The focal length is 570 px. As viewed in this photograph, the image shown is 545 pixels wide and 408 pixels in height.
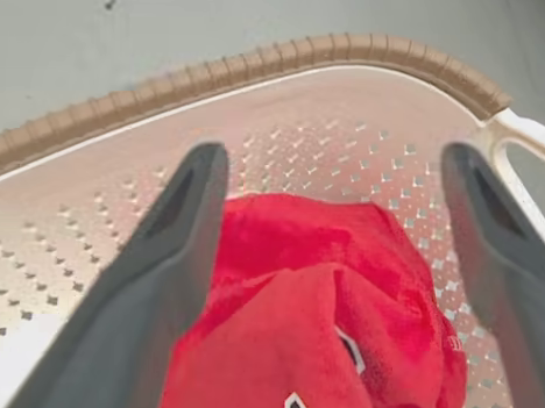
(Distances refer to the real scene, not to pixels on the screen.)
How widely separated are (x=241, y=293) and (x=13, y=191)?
8.9cm

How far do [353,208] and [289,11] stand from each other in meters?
0.182

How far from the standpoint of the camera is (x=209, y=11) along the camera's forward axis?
38.3 centimetres

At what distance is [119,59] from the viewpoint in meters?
0.366

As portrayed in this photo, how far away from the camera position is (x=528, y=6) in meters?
0.414

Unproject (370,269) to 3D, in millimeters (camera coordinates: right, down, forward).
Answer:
(42, 27, 239)

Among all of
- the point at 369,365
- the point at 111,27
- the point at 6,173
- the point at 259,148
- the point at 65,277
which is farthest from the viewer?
the point at 111,27

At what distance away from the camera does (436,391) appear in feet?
0.726

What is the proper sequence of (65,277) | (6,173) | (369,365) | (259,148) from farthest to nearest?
(65,277), (259,148), (369,365), (6,173)

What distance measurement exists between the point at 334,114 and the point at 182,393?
0.124 meters

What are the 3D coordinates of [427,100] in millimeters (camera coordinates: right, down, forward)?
(61, -40, 215)

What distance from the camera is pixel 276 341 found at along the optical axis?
0.212 metres

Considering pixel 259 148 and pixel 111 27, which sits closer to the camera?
pixel 259 148

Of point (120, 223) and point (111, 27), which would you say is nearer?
point (120, 223)

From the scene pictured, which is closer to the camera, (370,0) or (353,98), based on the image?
(353,98)

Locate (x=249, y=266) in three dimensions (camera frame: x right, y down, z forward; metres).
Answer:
(-0.009, 0.028, 0.272)

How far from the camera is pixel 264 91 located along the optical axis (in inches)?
8.38

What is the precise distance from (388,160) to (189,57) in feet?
0.582

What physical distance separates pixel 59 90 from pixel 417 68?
23.7 cm

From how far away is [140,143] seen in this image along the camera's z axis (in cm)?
21.0

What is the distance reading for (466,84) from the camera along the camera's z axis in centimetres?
20.2

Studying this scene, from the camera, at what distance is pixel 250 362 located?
0.217 m

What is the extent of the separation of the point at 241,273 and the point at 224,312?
41 millimetres
